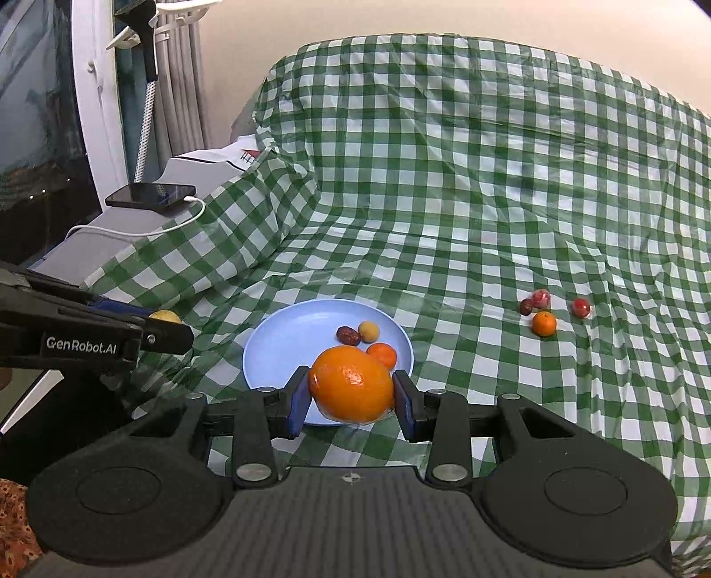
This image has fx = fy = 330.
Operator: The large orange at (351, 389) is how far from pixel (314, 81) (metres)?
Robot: 0.760 metres
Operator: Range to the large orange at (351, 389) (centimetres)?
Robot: 12.5 centimetres
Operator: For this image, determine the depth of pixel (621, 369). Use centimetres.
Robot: 35.0 centimetres
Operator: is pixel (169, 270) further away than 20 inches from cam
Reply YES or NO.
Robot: NO
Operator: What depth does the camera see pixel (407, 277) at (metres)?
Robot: 0.544 metres
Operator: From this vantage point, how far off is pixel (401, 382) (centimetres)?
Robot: 12.1 centimetres
